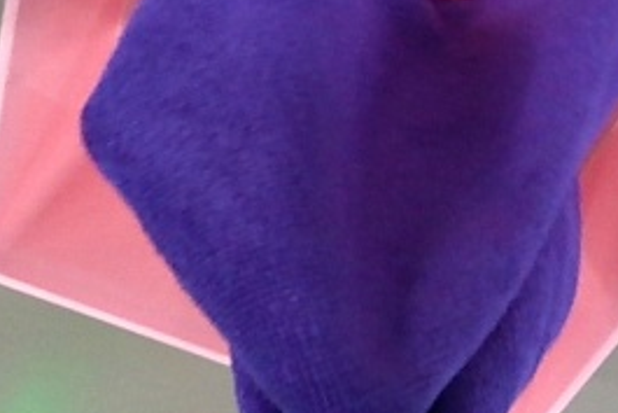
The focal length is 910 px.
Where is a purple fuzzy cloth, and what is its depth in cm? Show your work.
Location: (343, 148)
Edges: (116, 48), (577, 192)
Span in the image = √((577 − 116)² + (192 − 48)²) = 483 px
Actual span ≈ 9.9 cm
Depth = focal length × actual span ÷ span in the image = 910 × 9.9 ÷ 483 = 18.7 cm
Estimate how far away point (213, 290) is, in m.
0.17
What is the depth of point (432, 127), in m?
0.20
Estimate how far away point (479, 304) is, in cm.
16.8
